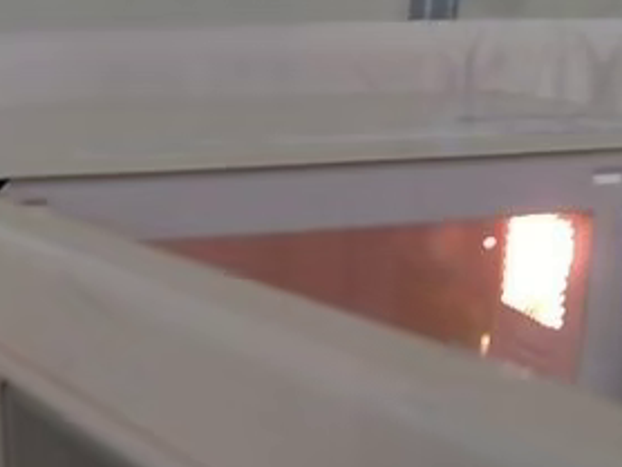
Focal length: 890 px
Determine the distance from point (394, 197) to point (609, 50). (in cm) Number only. 53
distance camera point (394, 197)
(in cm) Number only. 37
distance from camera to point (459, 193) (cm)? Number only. 38
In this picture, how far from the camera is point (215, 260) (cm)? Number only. 37
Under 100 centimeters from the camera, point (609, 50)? yes
